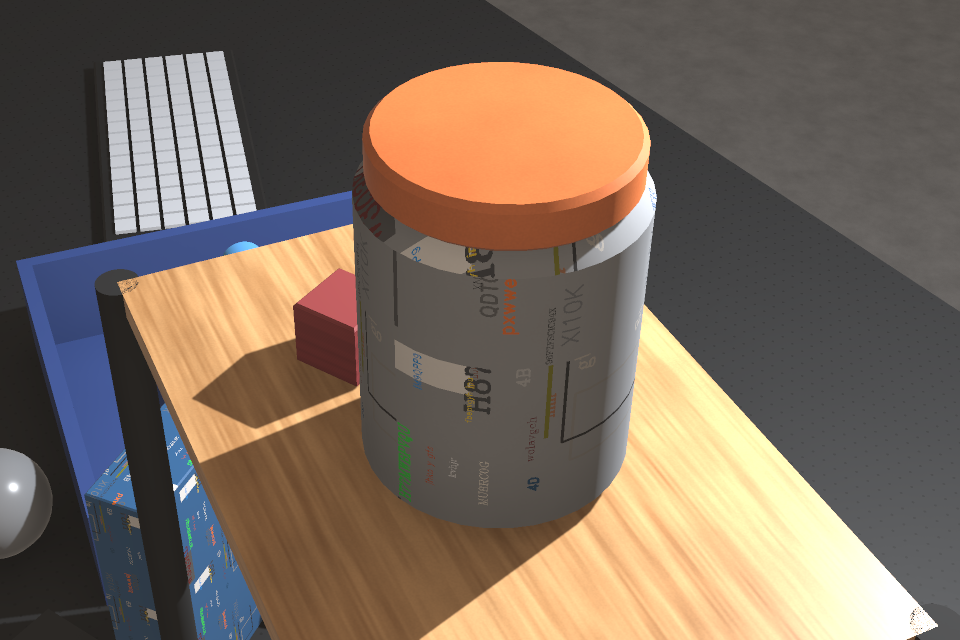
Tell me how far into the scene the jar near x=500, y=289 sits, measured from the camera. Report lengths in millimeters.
371 millimeters.
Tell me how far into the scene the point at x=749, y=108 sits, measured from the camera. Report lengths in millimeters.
2897 millimeters.
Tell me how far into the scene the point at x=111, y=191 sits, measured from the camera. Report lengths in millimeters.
1143 millimeters.
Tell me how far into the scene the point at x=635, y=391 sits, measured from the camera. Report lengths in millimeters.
489 millimeters.
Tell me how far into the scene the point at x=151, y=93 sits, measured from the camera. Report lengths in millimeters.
1264 millimeters.
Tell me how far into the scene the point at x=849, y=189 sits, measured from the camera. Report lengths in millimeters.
2665 millimeters.
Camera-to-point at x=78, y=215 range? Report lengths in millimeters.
1140 millimeters.
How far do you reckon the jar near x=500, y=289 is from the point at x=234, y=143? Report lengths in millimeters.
870 millimeters.
